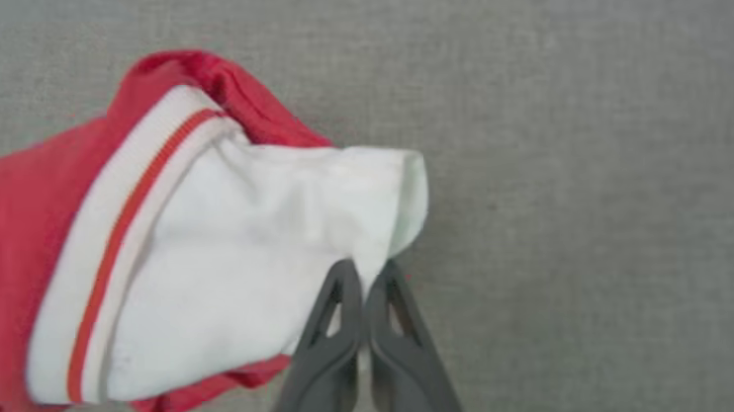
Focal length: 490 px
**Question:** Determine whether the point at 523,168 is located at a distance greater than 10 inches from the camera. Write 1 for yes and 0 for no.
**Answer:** 0

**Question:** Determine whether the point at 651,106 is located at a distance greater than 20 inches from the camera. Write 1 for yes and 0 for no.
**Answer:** 0

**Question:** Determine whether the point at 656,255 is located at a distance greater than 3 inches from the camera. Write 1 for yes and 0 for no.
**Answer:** 1

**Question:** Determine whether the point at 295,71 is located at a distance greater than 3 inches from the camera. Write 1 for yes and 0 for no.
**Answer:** 1

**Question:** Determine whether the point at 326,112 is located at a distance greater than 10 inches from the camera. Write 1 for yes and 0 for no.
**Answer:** 0

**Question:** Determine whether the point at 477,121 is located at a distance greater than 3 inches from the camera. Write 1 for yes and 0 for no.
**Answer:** 1

